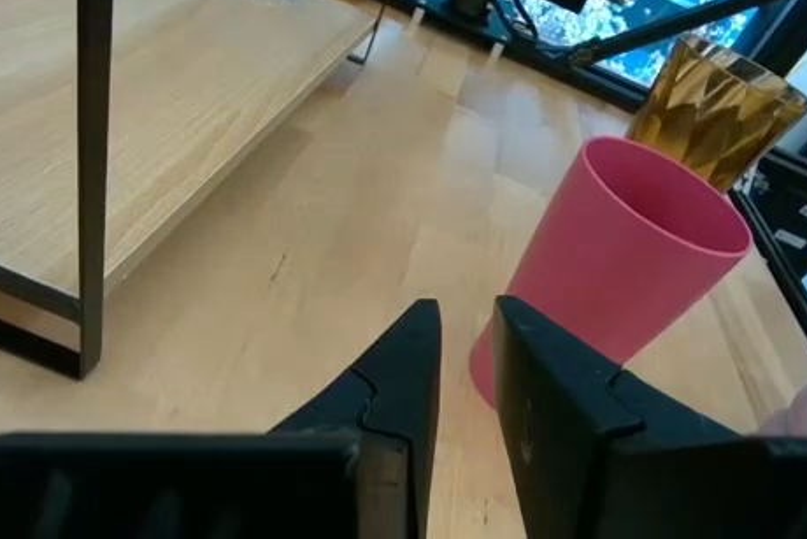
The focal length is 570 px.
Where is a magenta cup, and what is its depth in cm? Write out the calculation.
Location: (641, 239)
Opposite edges: (551, 202), (699, 296)
Size in pixels = √((699 - 551)² + (296 - 202)²) = 175 px
Real size ≈ 6.7 cm
Distance = focal length · real size / size in pixels = 570 · 6.7 / 175 = 21.8 cm
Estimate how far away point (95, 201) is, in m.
0.168
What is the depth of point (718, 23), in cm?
68.5
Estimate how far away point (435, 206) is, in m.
0.413
